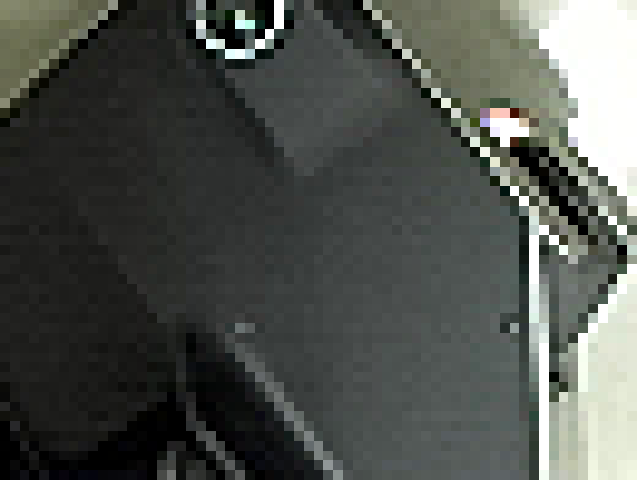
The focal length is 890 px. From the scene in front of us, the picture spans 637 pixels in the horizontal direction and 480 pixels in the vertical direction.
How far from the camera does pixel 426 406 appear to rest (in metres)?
0.531

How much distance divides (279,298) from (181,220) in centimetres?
7.7

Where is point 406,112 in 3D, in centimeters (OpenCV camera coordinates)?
(4.4, -6.7, 49.2)

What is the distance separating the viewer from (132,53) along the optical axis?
0.521 meters

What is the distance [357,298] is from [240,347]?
8.2cm

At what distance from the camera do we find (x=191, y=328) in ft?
1.833

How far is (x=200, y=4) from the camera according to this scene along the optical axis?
49.2cm

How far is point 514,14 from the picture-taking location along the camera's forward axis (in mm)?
746

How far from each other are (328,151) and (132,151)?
0.401ft

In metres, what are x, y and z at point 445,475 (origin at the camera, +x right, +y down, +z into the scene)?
(0.073, 0.139, 0.538)

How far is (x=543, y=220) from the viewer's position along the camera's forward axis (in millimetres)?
494

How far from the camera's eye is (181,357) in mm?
564

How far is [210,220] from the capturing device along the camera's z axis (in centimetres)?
53.6

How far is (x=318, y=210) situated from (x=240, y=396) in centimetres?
13.3

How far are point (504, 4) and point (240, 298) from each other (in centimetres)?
35.2

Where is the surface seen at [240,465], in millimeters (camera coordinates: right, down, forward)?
(-49, 141, 547)

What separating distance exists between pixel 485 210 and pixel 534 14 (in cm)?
30.7

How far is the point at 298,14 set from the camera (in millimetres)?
489
